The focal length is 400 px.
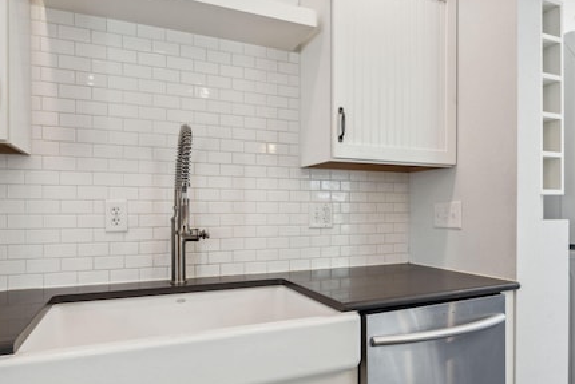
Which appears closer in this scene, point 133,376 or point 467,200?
point 133,376

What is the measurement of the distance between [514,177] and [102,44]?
5.48 ft

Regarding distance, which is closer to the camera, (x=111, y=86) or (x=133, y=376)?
(x=133, y=376)

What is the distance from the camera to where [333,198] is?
6.43 ft

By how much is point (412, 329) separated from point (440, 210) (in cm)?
83

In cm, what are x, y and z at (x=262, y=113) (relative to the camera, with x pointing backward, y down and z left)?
(-186, -35, 11)

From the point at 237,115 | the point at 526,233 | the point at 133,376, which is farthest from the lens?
the point at 237,115

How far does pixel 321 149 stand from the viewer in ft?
5.51

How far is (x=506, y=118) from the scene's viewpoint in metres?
1.57

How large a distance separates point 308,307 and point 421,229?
2.99 ft

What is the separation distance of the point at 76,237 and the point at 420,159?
1.43m

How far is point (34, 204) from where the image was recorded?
4.92 feet

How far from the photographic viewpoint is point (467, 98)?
1.78 meters

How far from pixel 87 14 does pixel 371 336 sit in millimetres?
1552

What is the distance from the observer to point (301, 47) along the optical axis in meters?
1.91

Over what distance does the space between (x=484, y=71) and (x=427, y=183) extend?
576 mm

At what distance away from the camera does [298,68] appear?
1.94 metres

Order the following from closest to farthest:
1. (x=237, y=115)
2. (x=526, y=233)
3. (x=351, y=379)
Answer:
(x=351, y=379) → (x=526, y=233) → (x=237, y=115)

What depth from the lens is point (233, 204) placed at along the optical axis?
5.82 feet

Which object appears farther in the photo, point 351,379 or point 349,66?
point 349,66

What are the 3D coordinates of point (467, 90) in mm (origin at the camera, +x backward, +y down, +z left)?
(-1780, -450, -806)

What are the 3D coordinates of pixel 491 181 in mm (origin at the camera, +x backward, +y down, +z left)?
(-1621, -43, -850)

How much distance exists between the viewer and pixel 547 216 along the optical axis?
6.37ft
